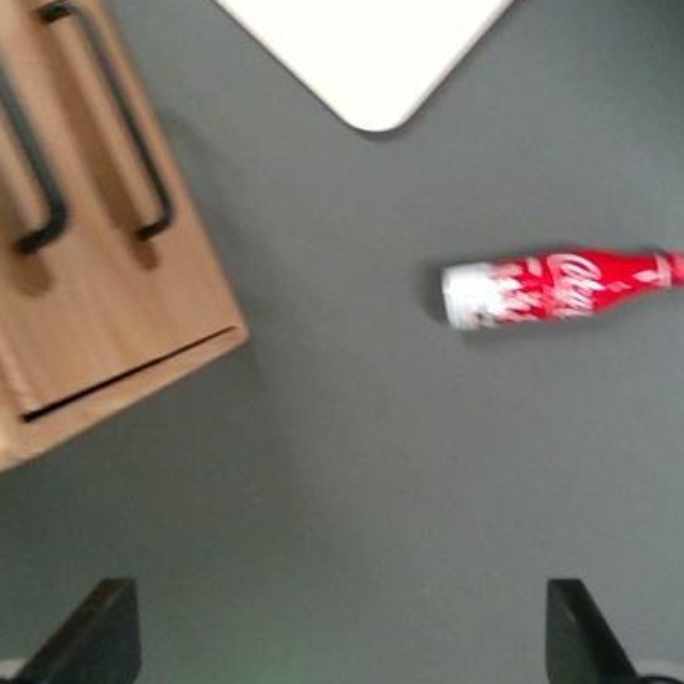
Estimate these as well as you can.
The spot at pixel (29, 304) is 29.1 cm above the table.
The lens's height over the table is 60.7 cm.
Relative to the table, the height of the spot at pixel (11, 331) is 31.3 cm.
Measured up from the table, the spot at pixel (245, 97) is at 0.0 cm.
